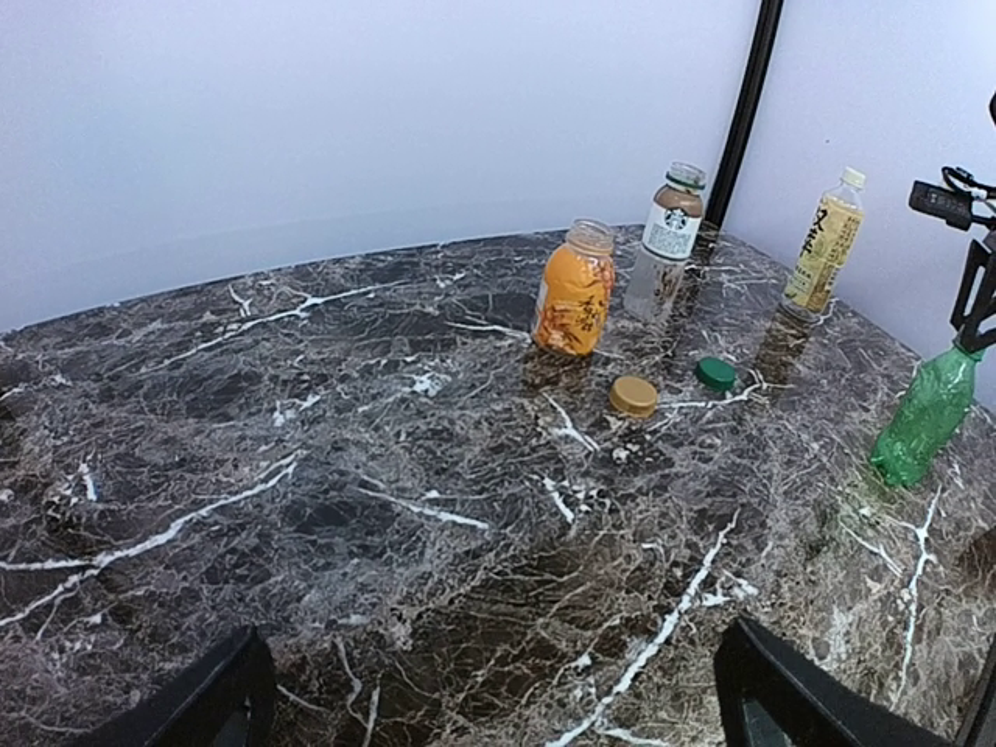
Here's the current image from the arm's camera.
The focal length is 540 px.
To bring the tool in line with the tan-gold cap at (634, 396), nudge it right.
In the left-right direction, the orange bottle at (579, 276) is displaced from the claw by 7.3 centimetres to the right.
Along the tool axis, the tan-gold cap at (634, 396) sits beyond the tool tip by 32.1 centimetres.
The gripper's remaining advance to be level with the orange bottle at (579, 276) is 36.1 centimetres.
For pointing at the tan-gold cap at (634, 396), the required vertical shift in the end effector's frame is down.
